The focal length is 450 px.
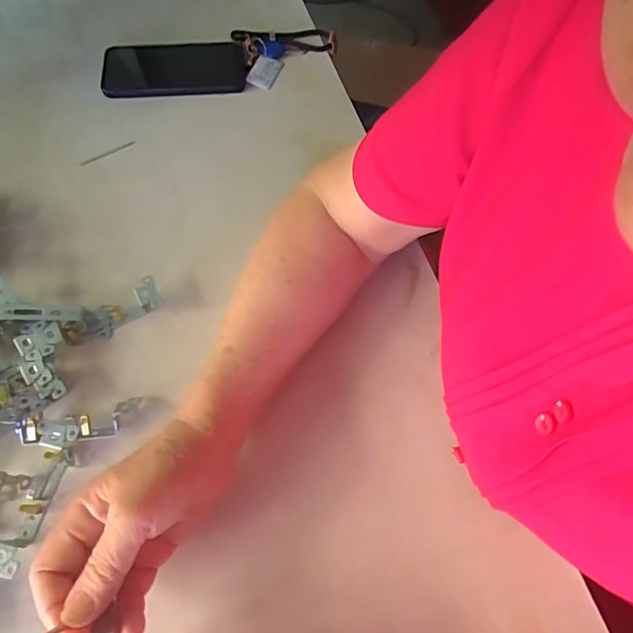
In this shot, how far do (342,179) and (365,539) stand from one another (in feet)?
0.93

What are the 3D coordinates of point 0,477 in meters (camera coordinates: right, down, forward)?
(-0.236, 0.120, 0.338)

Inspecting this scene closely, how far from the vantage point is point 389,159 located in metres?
0.31

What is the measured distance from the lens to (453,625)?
12.66 inches

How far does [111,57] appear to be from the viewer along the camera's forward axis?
0.56 meters

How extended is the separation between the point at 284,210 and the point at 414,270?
149 mm

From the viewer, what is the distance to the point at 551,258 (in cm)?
24.0

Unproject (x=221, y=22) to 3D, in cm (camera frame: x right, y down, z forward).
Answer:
(-13.5, -41.6, 64.1)

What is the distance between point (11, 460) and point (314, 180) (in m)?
0.34

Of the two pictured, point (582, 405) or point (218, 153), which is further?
point (218, 153)

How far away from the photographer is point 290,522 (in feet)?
1.14

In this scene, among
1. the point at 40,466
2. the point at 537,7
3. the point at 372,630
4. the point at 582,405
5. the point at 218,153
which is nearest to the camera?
the point at 537,7

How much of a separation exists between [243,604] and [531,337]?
0.27 m

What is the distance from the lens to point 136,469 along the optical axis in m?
0.28

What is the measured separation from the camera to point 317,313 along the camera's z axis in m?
0.38

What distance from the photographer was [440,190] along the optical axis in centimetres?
29.5

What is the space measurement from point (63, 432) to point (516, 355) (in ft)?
1.09

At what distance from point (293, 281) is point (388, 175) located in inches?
4.21

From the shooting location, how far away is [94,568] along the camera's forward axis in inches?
10.27

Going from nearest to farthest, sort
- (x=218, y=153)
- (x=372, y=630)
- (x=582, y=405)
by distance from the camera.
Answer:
(x=582, y=405) → (x=372, y=630) → (x=218, y=153)

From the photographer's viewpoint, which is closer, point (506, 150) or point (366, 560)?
point (506, 150)

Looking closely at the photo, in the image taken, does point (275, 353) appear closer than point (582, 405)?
No

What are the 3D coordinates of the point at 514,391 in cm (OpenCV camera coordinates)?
(11.7, 4.4, 26.7)
